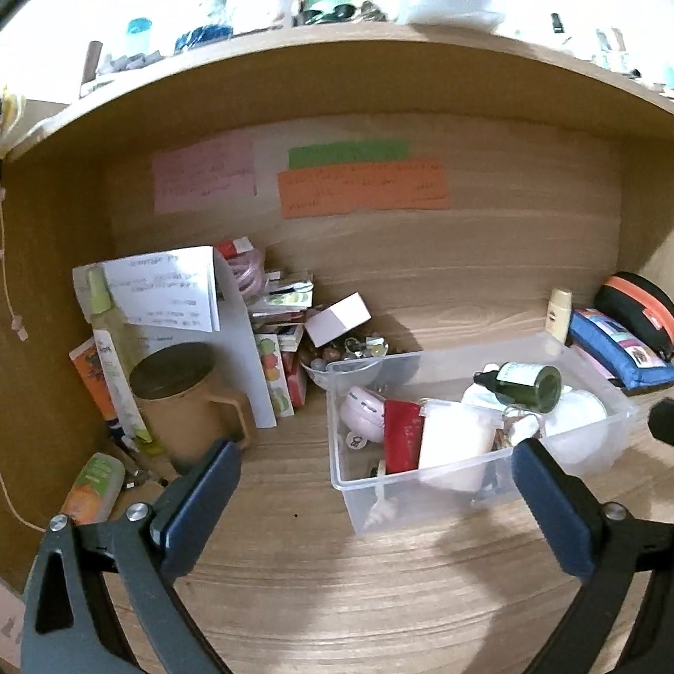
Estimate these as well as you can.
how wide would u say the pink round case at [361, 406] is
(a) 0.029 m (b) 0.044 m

(b) 0.044 m

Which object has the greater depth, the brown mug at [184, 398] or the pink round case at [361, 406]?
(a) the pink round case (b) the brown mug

(a) the pink round case

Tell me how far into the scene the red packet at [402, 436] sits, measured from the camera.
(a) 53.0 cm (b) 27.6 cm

(b) 27.6 cm

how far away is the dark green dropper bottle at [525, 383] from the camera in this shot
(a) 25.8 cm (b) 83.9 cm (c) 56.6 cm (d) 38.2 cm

(a) 25.8 cm

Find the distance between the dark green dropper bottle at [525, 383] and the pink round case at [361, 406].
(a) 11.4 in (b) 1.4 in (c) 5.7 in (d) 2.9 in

(c) 5.7 in

